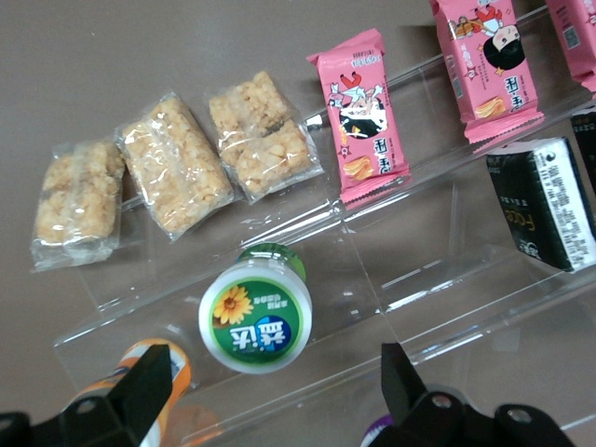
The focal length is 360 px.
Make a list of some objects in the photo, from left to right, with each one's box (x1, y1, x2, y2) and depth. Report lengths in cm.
1. wrapped rice snack: [31, 141, 124, 271], 28.4 cm
2. clear acrylic display stand: [55, 7, 596, 445], 33.9 cm
3. wrapped rice snack: [118, 94, 235, 241], 29.4 cm
4. green and white container: [198, 243, 312, 373], 16.9 cm
5. wrapped rice snack: [210, 72, 322, 203], 28.6 cm
6. pink snack packet: [306, 29, 410, 204], 26.3 cm
7. pink snack packet: [430, 0, 543, 142], 26.3 cm

